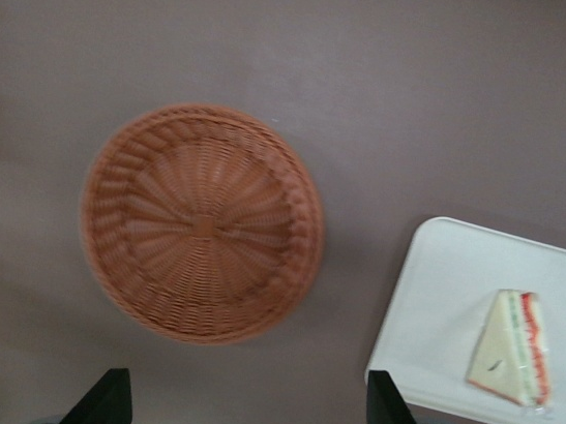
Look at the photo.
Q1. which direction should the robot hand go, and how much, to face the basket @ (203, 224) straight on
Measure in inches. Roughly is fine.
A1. Left: 3 inches / up: 1 inch.

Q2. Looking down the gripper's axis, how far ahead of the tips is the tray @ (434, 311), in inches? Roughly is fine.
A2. ~14 inches.

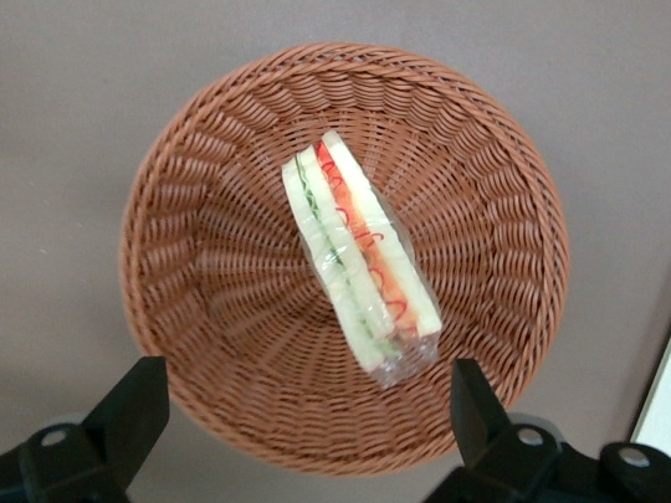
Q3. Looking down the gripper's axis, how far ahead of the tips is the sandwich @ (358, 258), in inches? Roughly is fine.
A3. ~4 inches.

